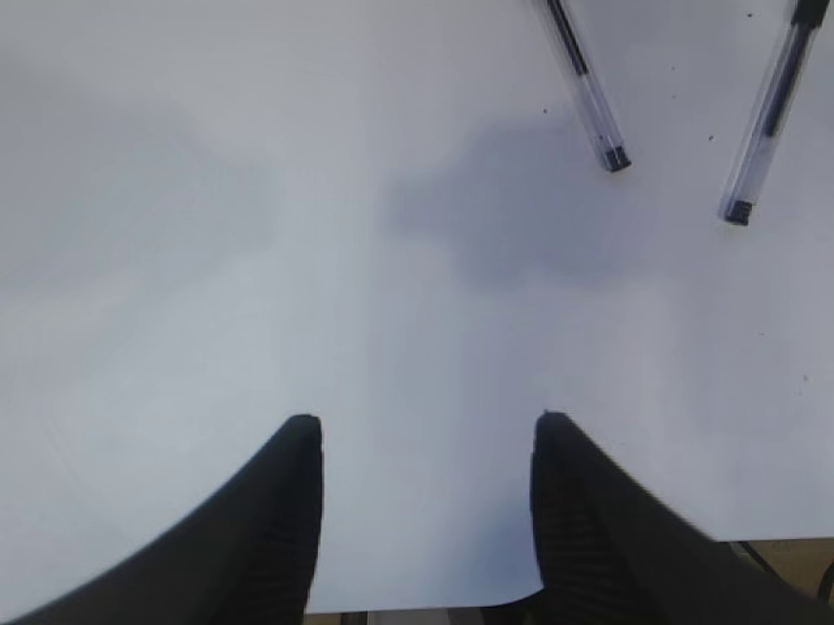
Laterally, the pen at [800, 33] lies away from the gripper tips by 15.1 cm to the right.
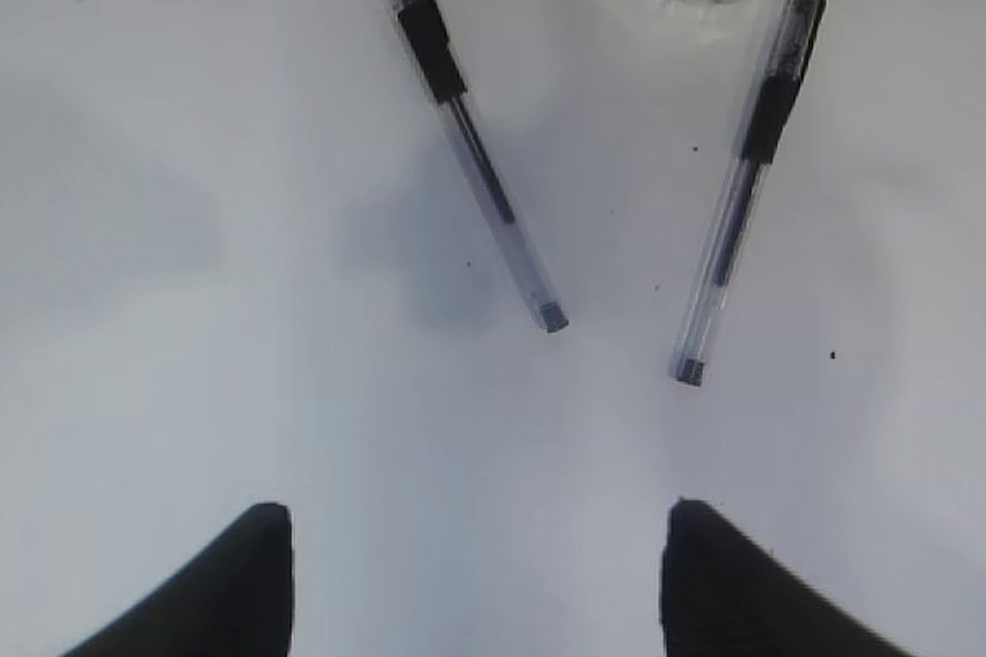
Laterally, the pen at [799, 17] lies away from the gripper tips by 11.5 cm to the right.
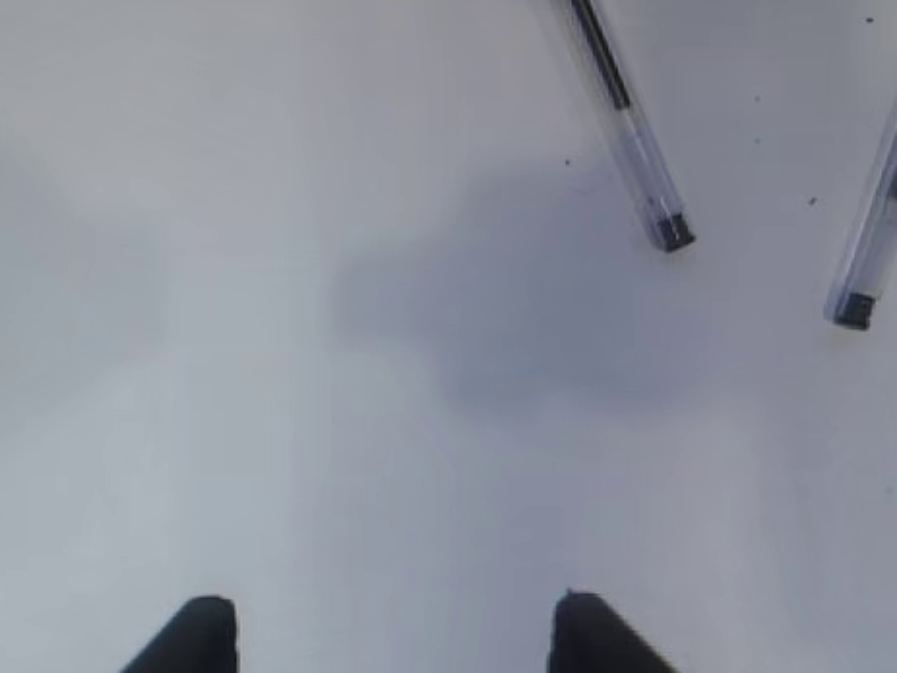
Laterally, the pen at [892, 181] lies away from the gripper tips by 13.9 cm to the right.
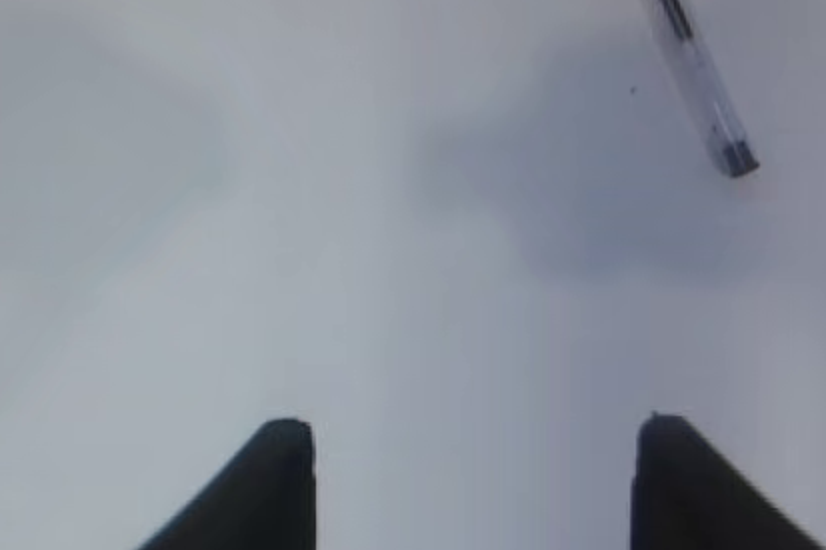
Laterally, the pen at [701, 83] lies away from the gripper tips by 6.3 cm to the right.
